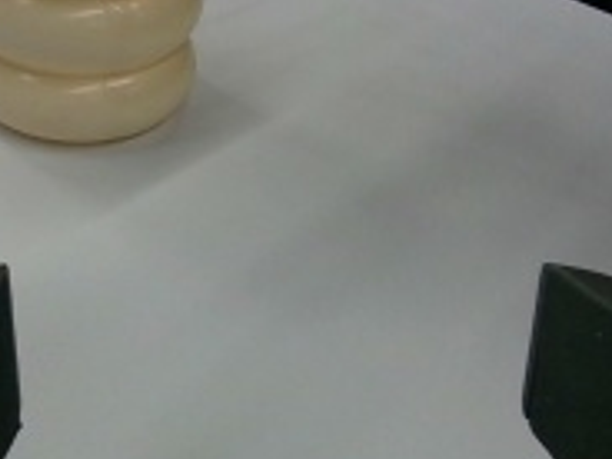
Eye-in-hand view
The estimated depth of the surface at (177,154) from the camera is 31 cm.
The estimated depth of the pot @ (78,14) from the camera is 25 cm.
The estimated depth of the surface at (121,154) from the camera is 30 cm.
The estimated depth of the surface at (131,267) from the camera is 25 cm.
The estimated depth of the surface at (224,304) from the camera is 25 cm.
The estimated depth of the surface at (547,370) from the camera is 10 cm.
